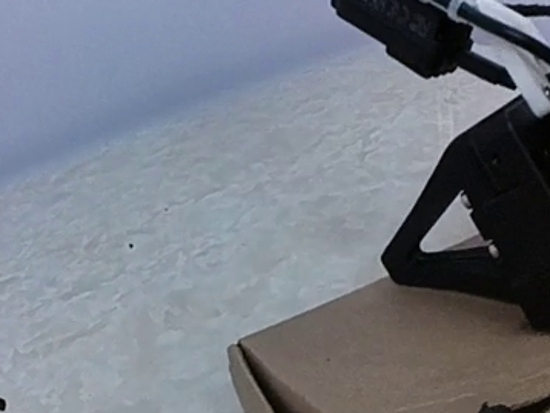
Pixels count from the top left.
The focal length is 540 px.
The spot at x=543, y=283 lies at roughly 0.149 meters from the camera.
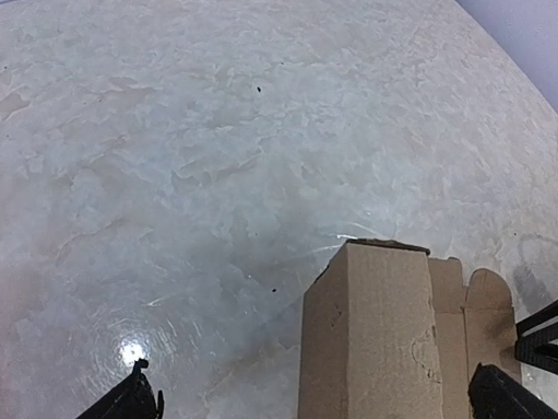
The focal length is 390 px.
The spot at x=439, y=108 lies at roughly 0.432 meters from the camera.
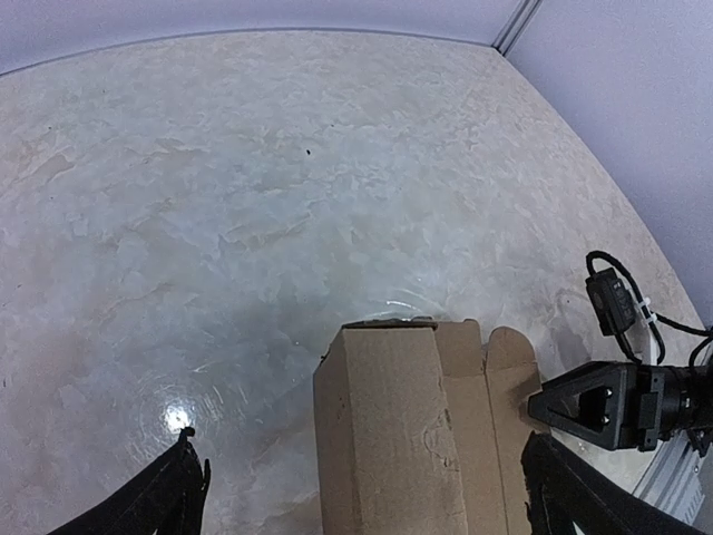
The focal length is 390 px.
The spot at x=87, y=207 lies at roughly 0.263 meters from the camera.
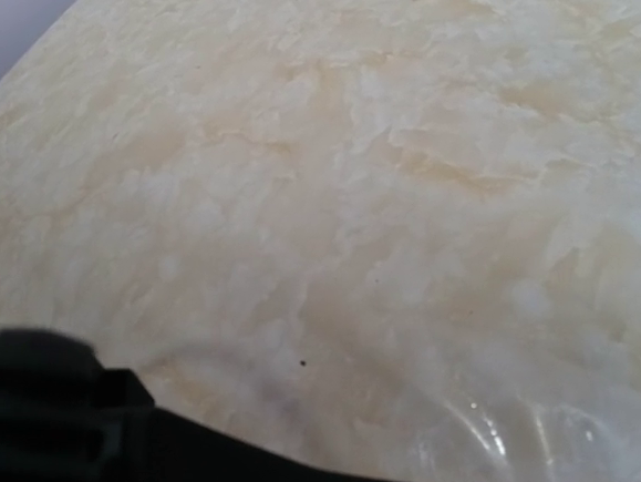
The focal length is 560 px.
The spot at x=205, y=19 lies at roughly 0.406 meters from the camera.
